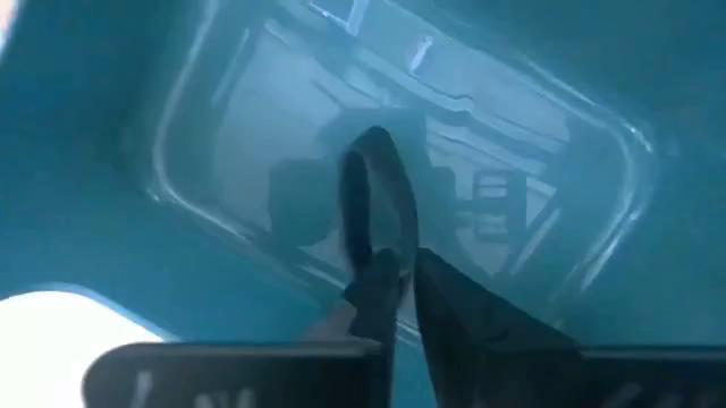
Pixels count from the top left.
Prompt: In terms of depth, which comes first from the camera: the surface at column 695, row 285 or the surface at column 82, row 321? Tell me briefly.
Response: Pretty sure it's the surface at column 695, row 285.

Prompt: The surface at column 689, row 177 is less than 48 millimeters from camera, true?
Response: no

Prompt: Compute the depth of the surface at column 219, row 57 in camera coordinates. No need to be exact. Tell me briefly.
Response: The surface at column 219, row 57 sits about 127 millimeters away.

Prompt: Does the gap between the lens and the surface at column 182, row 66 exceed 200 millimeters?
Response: no

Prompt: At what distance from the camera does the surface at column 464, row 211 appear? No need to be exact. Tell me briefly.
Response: Looks like 134 millimeters.

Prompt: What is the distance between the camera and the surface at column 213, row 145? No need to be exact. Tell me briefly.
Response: Somewhere near 135 millimeters.

